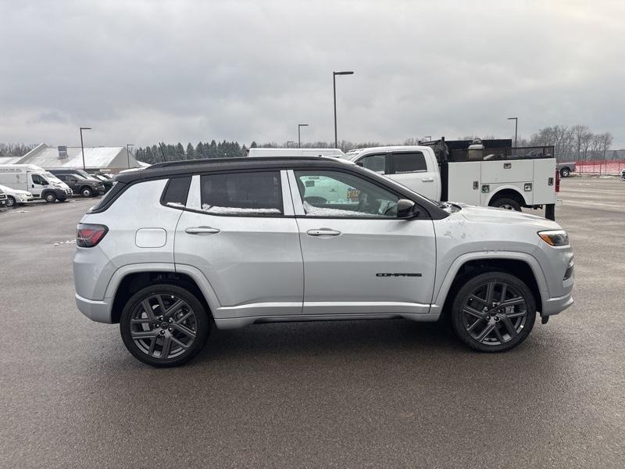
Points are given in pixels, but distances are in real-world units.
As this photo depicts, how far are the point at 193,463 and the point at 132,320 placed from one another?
67.2 inches

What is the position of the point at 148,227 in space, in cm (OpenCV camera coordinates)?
(-142, -6, 423)

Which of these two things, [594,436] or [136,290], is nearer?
[594,436]

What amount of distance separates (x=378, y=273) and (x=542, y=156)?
30.5 ft

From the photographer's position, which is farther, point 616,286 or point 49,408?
point 616,286

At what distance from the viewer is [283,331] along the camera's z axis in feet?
17.5

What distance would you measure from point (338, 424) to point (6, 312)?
5059mm

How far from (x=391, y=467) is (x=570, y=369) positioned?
2120 mm

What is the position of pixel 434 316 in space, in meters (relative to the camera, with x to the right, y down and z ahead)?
(1.11, 0.75, 4.44)

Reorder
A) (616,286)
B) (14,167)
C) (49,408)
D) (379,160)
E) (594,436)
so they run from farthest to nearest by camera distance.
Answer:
(14,167)
(379,160)
(616,286)
(49,408)
(594,436)

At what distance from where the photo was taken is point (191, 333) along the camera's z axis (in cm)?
433

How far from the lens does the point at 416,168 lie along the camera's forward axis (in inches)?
440

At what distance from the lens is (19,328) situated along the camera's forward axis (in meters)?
5.59

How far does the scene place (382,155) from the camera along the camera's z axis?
11.2 metres

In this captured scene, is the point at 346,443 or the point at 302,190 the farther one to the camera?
the point at 302,190

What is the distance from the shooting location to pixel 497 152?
472 inches

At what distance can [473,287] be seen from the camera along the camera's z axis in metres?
4.39

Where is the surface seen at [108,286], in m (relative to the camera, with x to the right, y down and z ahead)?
(-1.78, 0.45, 4.25)

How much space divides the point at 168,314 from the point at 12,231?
14.6 meters

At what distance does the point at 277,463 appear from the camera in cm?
294

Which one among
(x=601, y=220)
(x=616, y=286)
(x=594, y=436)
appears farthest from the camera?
(x=601, y=220)

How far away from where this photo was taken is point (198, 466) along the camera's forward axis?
2928 millimetres

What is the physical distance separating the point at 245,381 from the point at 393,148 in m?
8.18
